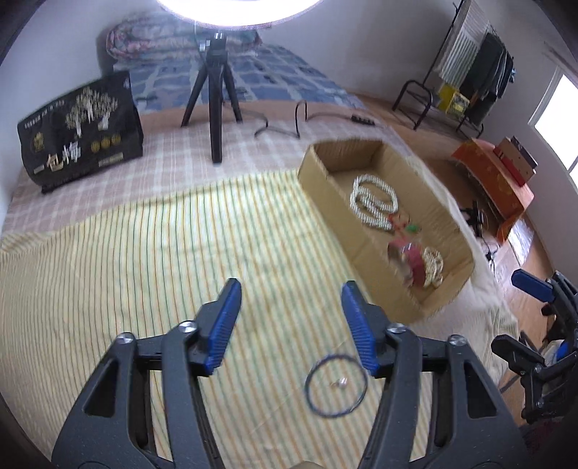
The depth of the yellow striped sheet at pixel <145, 260> is 20.9 centimetres.
The depth of the surface at <413, 231> is 31.9 centimetres.
The depth of the surface at <373, 273> is 22.7 centimetres.
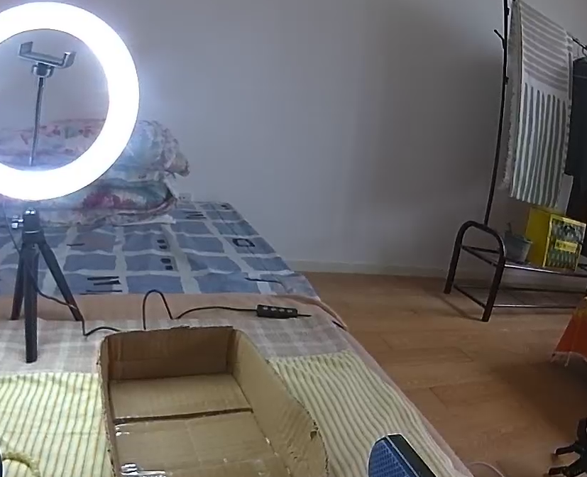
The depth of the surface at <382, 312> is 173.3 centimetres.
The depth of the surface at <345, 174> is 201.8 centimetres.
The depth of the surface at <402, 240> is 221.5 centimetres.
